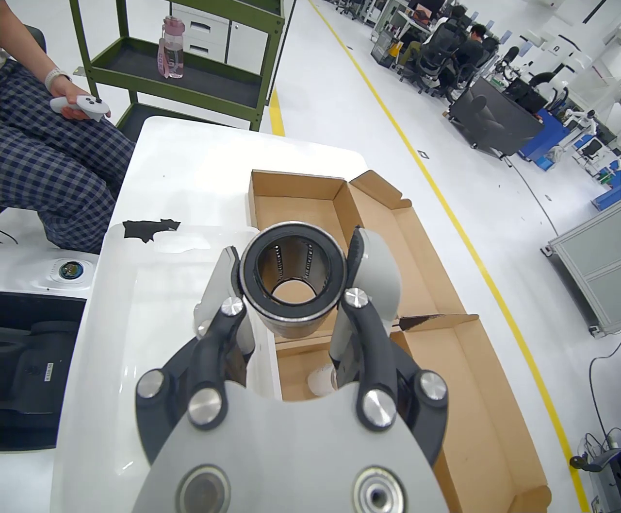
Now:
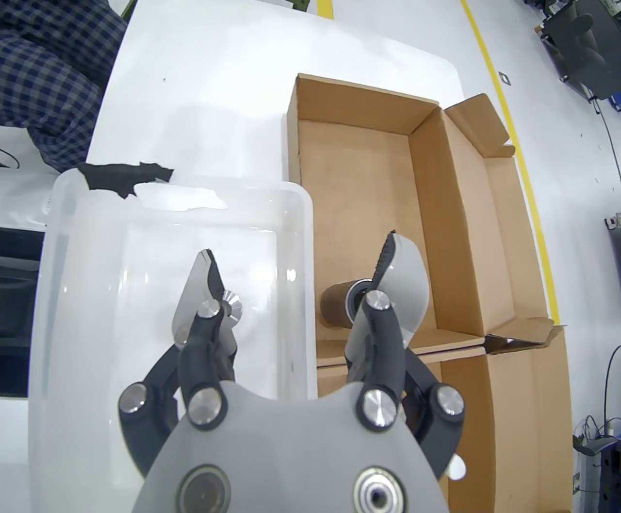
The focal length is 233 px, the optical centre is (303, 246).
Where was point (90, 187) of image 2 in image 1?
[125, 236]
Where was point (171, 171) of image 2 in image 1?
[178, 223]
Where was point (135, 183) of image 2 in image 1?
[155, 232]
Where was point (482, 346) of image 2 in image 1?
[398, 325]
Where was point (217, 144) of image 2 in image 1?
[201, 213]
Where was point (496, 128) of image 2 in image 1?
[390, 190]
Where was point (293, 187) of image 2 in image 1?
[253, 230]
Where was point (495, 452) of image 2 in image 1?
hidden
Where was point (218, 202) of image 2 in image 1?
[204, 244]
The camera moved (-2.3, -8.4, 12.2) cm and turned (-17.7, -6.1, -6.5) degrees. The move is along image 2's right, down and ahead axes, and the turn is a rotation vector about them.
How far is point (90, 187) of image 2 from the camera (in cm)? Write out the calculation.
In image 1: (125, 236)
Lens distortion: too large to triangulate
Depth: about 17.8 cm
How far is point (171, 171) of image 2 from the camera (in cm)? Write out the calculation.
In image 1: (178, 223)
Lens distortion: small
Without the rotation = (178, 223) rotated by (17.7, 6.1, 6.5) degrees = (207, 135)
Disparity in x = 207 - 171 = 36 px
Pixels from centre = 207 - 303 = -96 px
Depth = (focal length * move right - pixels from centre * move ahead) / disparity = (233 * (-2.3) - (-96) * 12.2) / 36 = (-535.9 - (-1171.2)) / 36 = 635.3 / 36 = 17.6 cm
